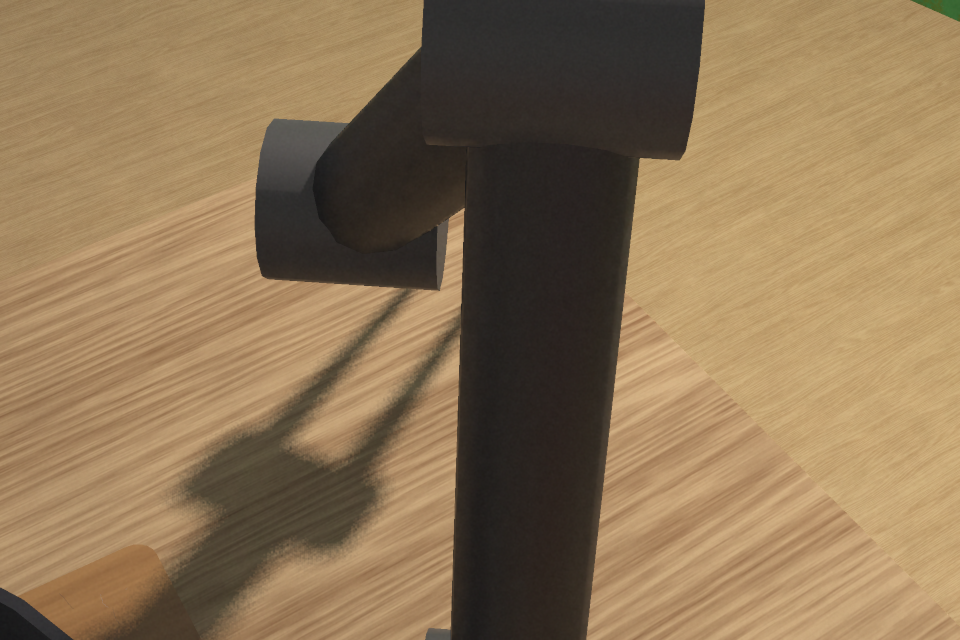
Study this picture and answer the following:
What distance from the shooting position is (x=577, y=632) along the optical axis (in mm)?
572

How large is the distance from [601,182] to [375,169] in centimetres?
12.6

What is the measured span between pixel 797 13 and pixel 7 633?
221.1cm

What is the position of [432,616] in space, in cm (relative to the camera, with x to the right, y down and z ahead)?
(-2.7, 17.1, 80.7)

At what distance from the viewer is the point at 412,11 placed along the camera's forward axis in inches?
104.50

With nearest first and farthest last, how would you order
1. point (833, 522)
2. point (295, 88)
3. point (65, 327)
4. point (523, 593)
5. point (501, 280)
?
point (501, 280) < point (523, 593) < point (833, 522) < point (65, 327) < point (295, 88)

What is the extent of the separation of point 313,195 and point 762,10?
2.215 m

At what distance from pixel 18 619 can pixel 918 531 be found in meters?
1.403

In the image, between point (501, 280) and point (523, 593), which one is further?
point (523, 593)

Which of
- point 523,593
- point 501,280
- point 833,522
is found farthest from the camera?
point 833,522

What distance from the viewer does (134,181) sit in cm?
232.1

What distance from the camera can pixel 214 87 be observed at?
8.171 feet

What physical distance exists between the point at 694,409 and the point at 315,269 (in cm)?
35.9

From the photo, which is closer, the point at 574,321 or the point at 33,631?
the point at 574,321

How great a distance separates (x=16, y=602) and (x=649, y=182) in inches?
67.36

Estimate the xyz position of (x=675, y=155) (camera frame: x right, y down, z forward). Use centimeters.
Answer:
(6.2, -5.2, 44.0)

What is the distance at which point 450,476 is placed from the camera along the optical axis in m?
0.873

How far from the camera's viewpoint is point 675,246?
2.240m

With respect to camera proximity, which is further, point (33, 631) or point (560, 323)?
point (33, 631)

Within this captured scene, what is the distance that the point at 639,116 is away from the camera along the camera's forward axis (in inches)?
16.45

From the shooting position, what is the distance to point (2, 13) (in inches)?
103.44

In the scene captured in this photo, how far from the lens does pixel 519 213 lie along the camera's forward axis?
0.450 meters

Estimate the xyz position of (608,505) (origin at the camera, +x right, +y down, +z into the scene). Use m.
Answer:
(0.079, 0.114, 0.861)
